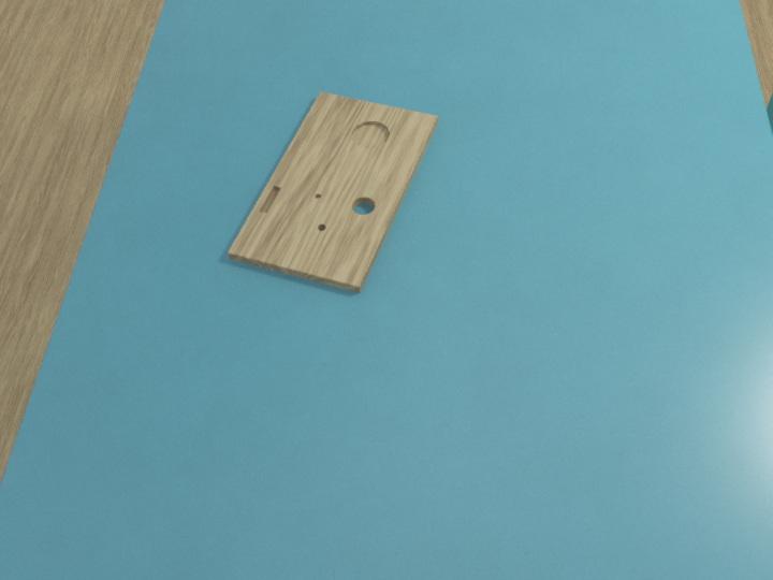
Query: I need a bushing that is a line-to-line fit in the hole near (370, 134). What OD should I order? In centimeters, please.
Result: 3 centimeters
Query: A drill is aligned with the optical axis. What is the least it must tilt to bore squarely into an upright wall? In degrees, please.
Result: 54°
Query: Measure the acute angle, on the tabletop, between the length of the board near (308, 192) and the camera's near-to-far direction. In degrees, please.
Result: 25°
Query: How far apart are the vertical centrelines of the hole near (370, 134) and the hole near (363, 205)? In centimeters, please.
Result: 8 centimeters
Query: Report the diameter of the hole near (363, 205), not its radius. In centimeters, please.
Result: 2 centimeters
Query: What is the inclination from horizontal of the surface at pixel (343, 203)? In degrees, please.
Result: 0°
